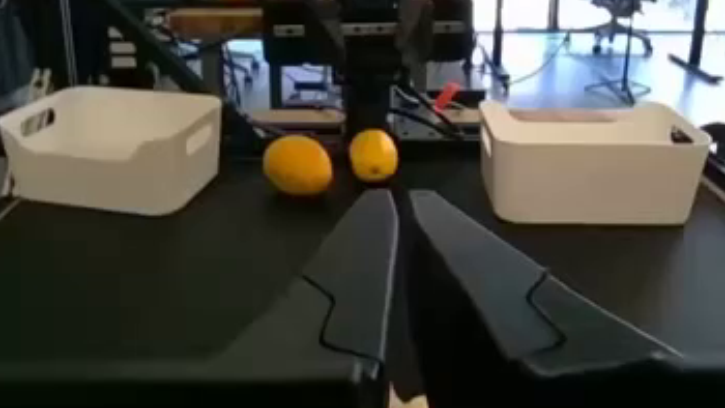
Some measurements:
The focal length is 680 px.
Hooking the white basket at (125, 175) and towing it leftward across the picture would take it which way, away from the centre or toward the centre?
Away from the centre
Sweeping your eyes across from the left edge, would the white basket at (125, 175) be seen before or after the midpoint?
Before
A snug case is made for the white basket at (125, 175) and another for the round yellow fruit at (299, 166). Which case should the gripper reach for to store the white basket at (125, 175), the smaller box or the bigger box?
The bigger box
